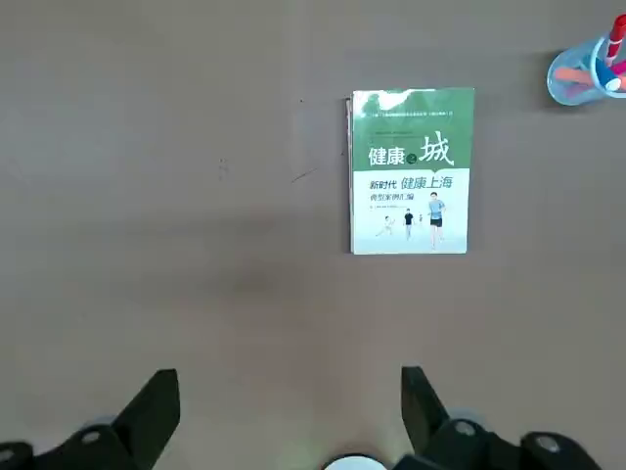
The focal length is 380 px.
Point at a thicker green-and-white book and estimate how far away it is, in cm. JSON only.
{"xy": [412, 171], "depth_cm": 56.0}
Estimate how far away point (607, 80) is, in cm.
48.4
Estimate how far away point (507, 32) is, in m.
0.56
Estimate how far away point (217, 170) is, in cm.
60.7
